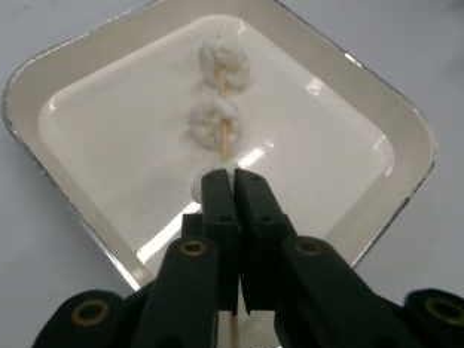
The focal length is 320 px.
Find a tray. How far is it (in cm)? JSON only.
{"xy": [336, 142], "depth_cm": 16.0}
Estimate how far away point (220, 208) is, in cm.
8.1
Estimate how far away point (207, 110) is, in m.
0.14
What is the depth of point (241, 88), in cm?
16.8
